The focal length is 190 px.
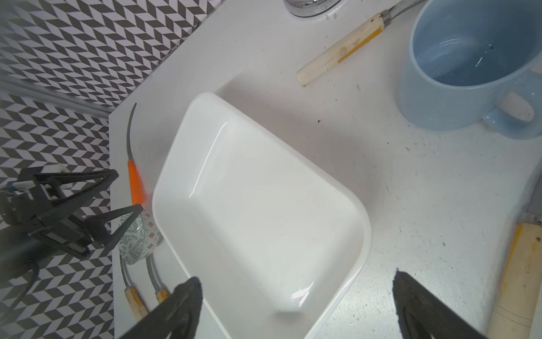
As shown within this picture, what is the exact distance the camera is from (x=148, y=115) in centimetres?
50.8

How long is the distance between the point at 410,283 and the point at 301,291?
0.723ft

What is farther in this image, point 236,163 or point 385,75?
point 236,163

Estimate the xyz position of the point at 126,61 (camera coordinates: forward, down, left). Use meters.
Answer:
(0.536, -0.302, 0.436)

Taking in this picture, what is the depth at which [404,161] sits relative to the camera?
226 mm

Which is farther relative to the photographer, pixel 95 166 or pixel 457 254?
pixel 95 166

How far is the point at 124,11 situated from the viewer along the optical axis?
432 mm

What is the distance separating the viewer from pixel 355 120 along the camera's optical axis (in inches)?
10.03

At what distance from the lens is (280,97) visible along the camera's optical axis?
0.311 meters

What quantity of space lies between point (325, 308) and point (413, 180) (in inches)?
6.46

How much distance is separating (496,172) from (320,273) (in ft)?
0.712

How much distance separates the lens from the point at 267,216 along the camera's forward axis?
12.01 inches

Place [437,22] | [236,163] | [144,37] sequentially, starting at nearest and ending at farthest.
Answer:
1. [437,22]
2. [236,163]
3. [144,37]

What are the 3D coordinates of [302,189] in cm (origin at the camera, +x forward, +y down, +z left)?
(28.2, 1.9, -3.2)

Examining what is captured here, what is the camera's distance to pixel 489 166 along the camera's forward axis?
19.1 centimetres

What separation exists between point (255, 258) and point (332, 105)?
0.251 meters

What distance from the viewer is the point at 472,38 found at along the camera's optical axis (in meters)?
0.192
